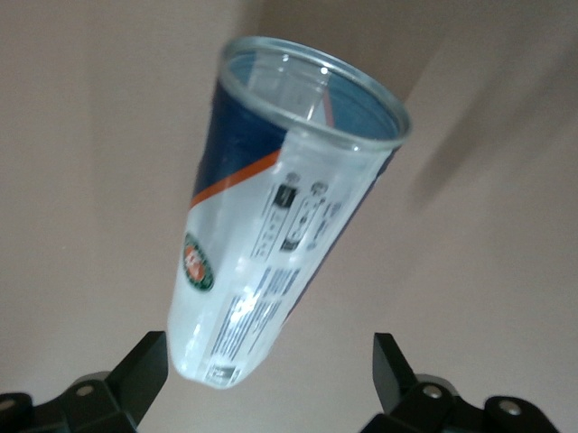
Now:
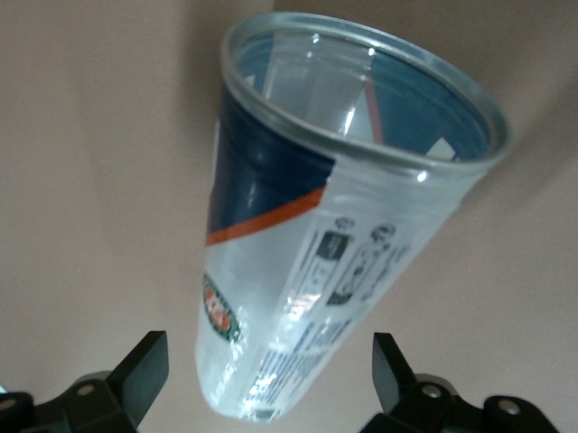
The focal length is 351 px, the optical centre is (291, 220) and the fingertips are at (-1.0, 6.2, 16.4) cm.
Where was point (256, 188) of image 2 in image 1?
[233, 151]
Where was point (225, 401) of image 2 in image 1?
[191, 360]
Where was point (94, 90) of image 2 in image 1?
[106, 83]
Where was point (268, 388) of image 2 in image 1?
[230, 340]
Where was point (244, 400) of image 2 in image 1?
[208, 357]
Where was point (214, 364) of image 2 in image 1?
[186, 321]
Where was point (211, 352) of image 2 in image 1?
[185, 308]
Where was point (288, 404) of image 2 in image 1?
[248, 363]
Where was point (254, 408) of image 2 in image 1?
[216, 364]
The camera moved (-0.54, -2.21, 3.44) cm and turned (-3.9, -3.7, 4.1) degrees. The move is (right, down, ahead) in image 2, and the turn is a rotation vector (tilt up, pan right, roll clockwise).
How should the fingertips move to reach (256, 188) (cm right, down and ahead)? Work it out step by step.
Same point in image 1: (233, 151)
Lens distortion: small
Without the rotation = (233, 151) rotated by (3.9, 3.7, -4.1) degrees = (250, 130)
Disparity in y = 130 - 188 = -58 px
Pixels from centre = 130 - 220 = -90 px
Depth = (focal length × move down - pixels from centre × move ahead) / disparity = (351 × (-2.21) - (-90) × 3.44) / (-58) = (-775.71 - (-309.6)) / (-58) = -466.11 / (-58) = 8.0 cm
Right of the camera = (x - centre x) × depth / focal length = (256 - 291) × 8.0 / 351 = -0.8 cm
Down from the camera = (y - centre y) × depth / focal length = (188 - 220) × 8.0 / 351 = -0.7 cm
From the fingertips = (right, down, depth) - fingertips = (-0.8, -0.7, 8.0) - (-1.0, 6.2, 16.4) = (0.2, -6.9, -8.4) cm
Between the fingers? no
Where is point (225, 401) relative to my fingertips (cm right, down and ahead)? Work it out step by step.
Same point in image 1: (191, 360)
Lens distortion: small
Without the rotation = (191, 360) rotated by (3.9, 3.7, -4.1) degrees = (226, 337)
Disparity in y = 337 - 401 = -64 px
Pixels from centre = 337 - 220 = 117 px
Depth = (focal length × move down - pixels from centre × move ahead) / disparity = (351 × (-2.21) - 117 × 3.44) / (-64) = (-775.71 - 402.48) / (-64) = -1178.19 / (-64) = 18.4 cm
Right of the camera = (x - centre x) × depth / focal length = (225 - 291) × 18.4 / 351 = -3.5 cm
Down from the camera = (y - centre y) × depth / focal length = (401 - 220) × 18.4 / 351 = 9.5 cm
From the fingertips = (right, down, depth) - fingertips = (-3.5, 9.5, 18.4) - (-1.0, 6.2, 16.4) = (-2.5, 3.3, 2.0) cm
Between the fingers? no
